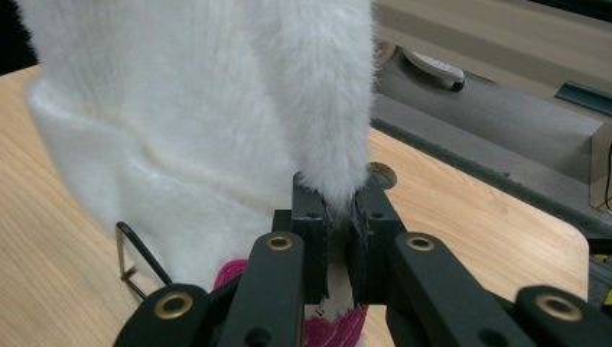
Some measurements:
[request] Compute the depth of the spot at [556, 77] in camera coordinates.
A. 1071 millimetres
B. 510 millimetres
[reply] A
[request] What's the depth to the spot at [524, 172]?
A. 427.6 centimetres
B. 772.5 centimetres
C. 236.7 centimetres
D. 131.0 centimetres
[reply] D
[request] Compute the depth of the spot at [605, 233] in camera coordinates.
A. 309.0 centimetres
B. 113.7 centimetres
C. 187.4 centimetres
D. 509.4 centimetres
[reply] B
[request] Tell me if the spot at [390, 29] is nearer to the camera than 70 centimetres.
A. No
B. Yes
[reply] A
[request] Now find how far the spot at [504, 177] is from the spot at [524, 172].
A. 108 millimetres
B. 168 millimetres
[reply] A
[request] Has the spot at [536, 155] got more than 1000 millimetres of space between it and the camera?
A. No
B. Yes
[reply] B
